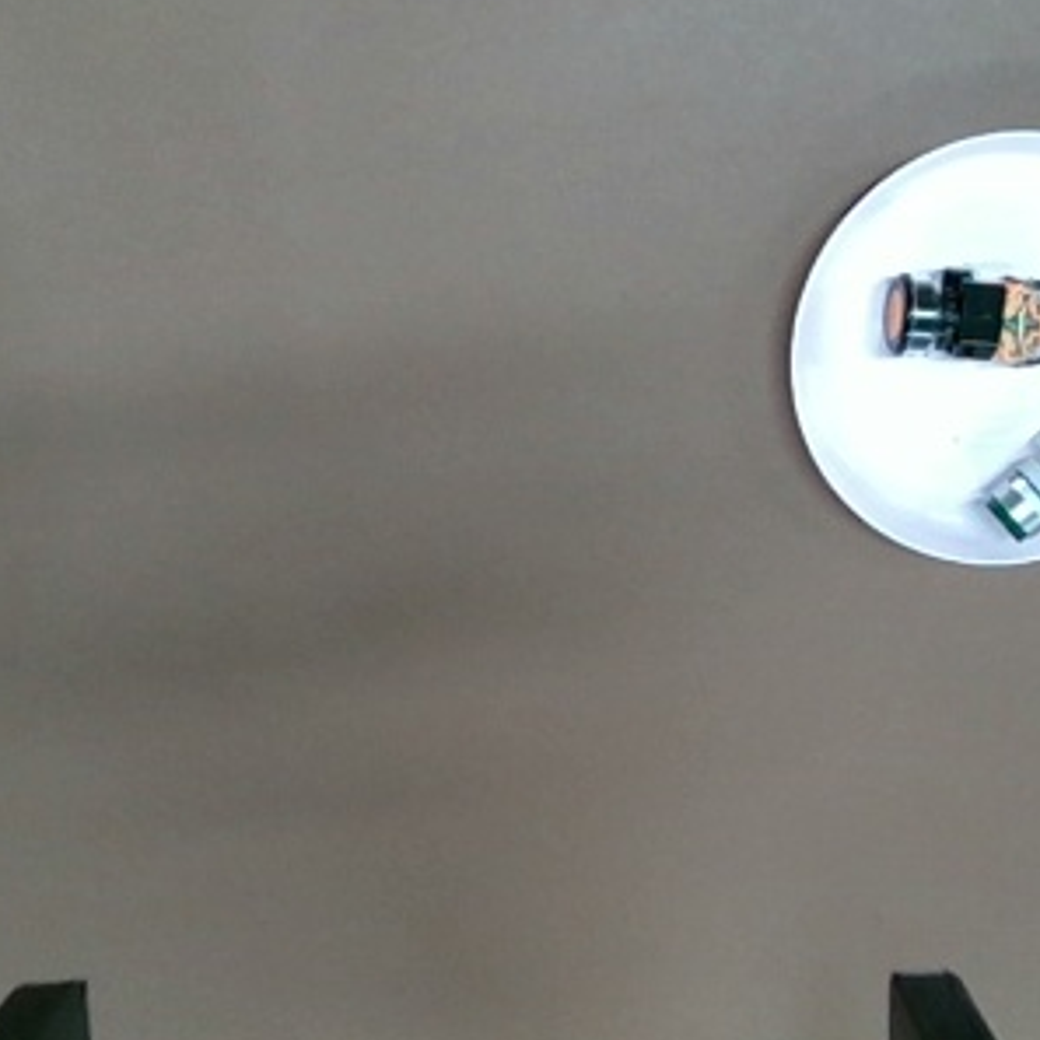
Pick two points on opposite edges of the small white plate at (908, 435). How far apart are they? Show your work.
Actual size ≈ 18.2 cm
Edges: (1010, 134), (1010, 562)
Size in pixels = 562 - 134 = 428 px
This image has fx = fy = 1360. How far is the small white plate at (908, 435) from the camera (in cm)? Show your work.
Depth = focal length * actual size / size in pixels = 1360 * 18.2 / 428 = 57.8 cm
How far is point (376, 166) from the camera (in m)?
0.575
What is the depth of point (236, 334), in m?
0.594
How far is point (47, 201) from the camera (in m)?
0.580
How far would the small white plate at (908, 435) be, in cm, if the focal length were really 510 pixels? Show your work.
Depth = focal length * actual size / size in pixels = 510 * 18.2 / 428 = 21.7 cm
